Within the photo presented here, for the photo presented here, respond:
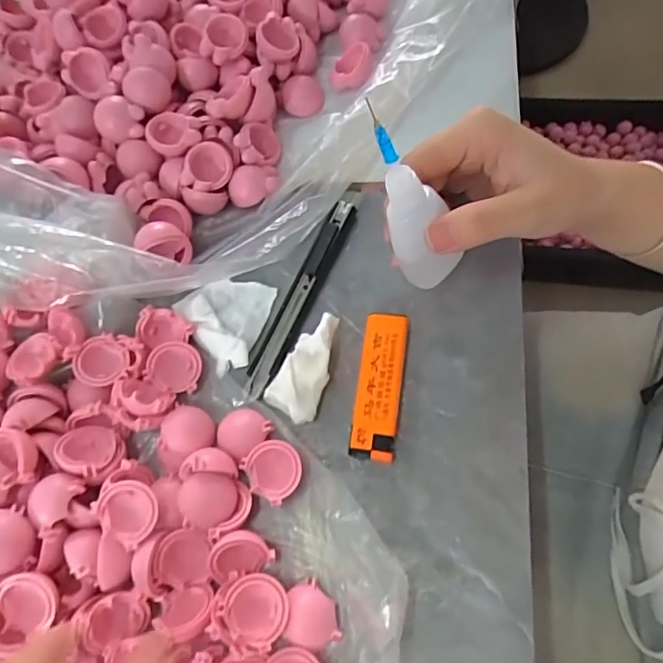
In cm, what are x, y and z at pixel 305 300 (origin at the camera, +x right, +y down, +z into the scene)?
(-1.5, -1.9, 30.4)

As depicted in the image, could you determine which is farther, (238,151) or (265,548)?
(238,151)

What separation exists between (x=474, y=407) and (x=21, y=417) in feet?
0.796

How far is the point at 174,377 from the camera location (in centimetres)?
29.6

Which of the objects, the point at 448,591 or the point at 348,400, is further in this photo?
the point at 348,400

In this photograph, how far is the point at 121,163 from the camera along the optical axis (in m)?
0.334

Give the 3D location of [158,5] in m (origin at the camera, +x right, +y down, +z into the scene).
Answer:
(-0.121, -0.229, 0.357)

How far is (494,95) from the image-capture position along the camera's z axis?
0.399 metres

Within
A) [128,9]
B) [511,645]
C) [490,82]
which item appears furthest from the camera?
[490,82]

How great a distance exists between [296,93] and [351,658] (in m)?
0.343

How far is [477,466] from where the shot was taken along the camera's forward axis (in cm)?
26.5

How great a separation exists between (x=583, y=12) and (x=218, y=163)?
5.620ft

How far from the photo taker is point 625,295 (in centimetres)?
63.0

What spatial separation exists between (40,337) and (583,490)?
0.395m

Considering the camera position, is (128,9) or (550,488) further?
(550,488)

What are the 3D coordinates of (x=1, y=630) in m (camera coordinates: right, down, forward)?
(-0.154, 0.139, 0.237)

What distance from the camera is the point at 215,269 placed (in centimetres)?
28.9

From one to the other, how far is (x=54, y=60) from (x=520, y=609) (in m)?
0.445

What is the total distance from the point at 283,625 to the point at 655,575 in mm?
264

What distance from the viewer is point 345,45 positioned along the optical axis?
37.9 cm

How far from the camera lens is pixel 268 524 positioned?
0.873 ft

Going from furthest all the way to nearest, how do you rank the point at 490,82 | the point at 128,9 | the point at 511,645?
1. the point at 490,82
2. the point at 128,9
3. the point at 511,645

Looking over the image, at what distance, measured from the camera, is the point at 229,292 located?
1.030 feet
